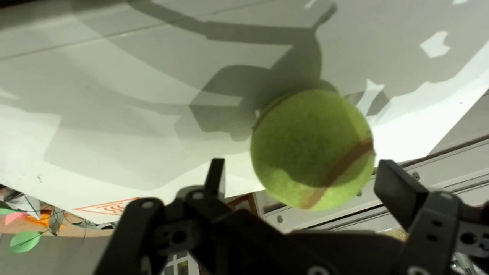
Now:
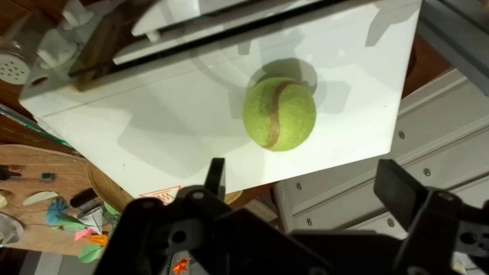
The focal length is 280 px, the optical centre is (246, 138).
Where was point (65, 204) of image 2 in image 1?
out of view
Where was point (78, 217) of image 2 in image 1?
[5, 200]
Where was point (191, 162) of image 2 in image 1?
[156, 172]
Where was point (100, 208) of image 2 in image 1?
hidden
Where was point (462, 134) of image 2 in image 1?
hidden
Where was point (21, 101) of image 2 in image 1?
out of view
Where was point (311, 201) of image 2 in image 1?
hidden
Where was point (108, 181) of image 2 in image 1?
hidden
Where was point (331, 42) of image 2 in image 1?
out of view
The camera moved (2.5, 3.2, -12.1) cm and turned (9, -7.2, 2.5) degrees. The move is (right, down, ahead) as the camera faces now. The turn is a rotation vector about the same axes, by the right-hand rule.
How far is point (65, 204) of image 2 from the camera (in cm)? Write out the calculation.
In image 1: out of view, so can't triangulate
Depth ≈ 68.6 cm
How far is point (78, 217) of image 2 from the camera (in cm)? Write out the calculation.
In image 1: (5, 200)
Lens distortion: small
With the camera's turn undone = (5, 200) rotated by (-9, 7.2, -2.5) degrees = (55, 249)
Disparity in y = 249 - 217 = 32 px
Pixels from centre = 249 - 138 = 111 px
Depth = (focal length * move down - pixels from centre * move ahead) / disparity = (280 * 3.2 - 111 * (-12.1)) / 32 = (896 - (-1343.1)) / 32 = 2239.1 / 32 = 70.0 cm
